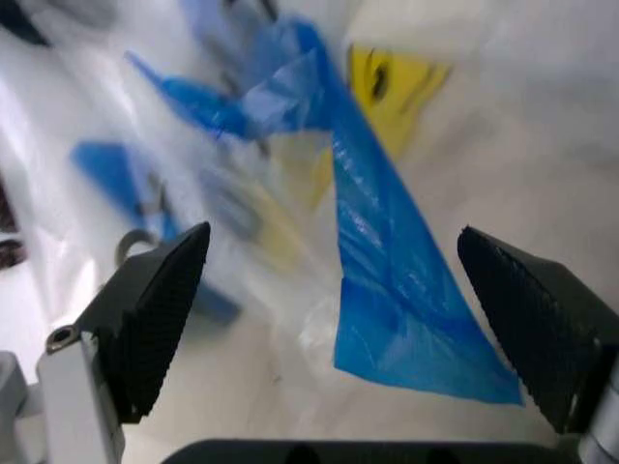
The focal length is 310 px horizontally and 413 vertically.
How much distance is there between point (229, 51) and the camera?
200 millimetres

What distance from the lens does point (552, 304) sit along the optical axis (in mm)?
80

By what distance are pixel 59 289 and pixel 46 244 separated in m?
0.022

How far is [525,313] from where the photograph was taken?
0.295 feet

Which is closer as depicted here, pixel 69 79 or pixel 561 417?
pixel 561 417

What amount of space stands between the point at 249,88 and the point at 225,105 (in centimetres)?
1.8

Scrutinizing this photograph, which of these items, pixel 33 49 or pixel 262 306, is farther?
pixel 262 306

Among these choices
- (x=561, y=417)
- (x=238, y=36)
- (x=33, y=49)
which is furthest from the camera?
(x=238, y=36)

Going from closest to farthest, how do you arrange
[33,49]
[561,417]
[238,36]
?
[561,417] < [33,49] < [238,36]

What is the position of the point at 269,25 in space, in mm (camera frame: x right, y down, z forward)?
(-25, -102, 205)

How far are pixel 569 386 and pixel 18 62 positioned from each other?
0.791 ft

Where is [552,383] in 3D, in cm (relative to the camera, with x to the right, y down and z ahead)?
(6.4, 2.9, 8.2)

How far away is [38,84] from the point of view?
16.0cm

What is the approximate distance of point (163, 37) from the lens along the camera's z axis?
18.4 centimetres

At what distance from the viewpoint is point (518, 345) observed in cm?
9.4

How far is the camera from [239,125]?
0.208 meters

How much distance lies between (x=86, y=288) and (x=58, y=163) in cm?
5.7

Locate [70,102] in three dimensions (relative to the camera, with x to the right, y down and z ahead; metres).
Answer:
(-0.127, -0.052, 0.167)

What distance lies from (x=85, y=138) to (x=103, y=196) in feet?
0.083

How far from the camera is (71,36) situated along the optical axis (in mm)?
164

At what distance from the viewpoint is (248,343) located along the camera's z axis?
249 mm

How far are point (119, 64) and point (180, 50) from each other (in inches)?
1.34
